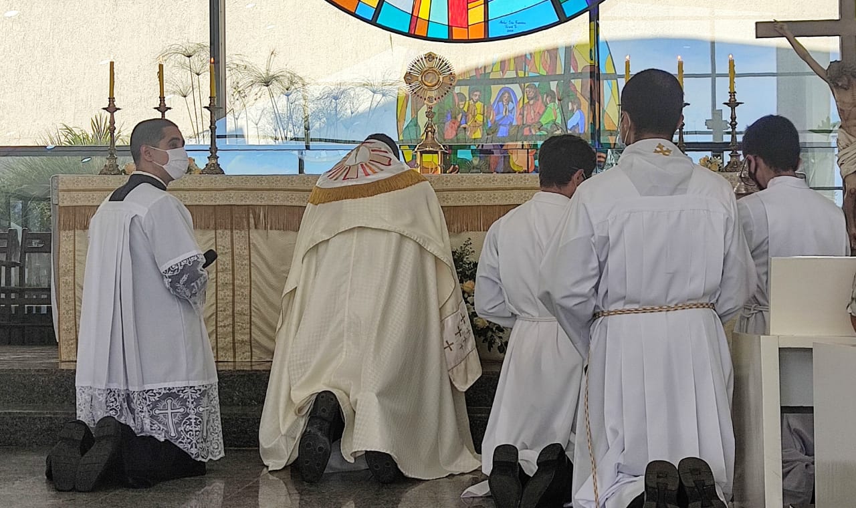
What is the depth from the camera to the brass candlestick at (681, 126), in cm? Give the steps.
Edges: (685, 102), (680, 150)
True size across the view: about 34.0 cm
Size in the image = sqrt((685 - 680)^2 + (150 - 102)^2) = 48 px
Focal length: about 1090 px
Distance = focal length * true size / size in the image = 1090 * 34.0 / 48 = 772.1 cm
